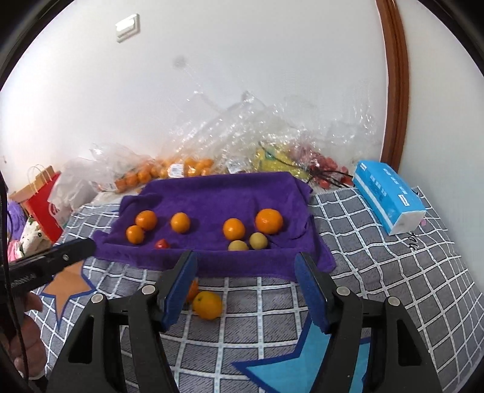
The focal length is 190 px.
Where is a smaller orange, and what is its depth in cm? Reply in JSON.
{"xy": [234, 229], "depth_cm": 26.7}
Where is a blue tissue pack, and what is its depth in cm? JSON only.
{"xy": [397, 206], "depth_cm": 22.0}
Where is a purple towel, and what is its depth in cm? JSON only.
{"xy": [210, 199], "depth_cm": 37.5}
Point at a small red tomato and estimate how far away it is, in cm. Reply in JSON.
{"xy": [162, 243], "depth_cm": 25.9}
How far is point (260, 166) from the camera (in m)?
0.41
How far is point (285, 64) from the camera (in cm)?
37.3
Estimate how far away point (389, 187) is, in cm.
24.9
